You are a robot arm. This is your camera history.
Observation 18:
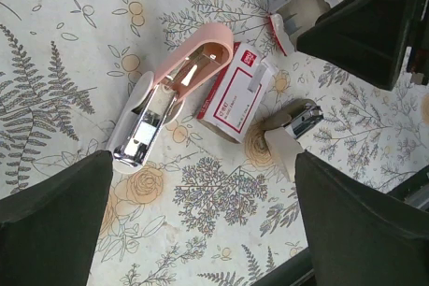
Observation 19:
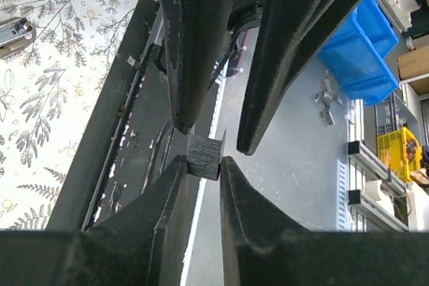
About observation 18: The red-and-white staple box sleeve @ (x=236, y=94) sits 27 centimetres from the camera.
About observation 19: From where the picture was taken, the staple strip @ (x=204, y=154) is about 13 centimetres away.
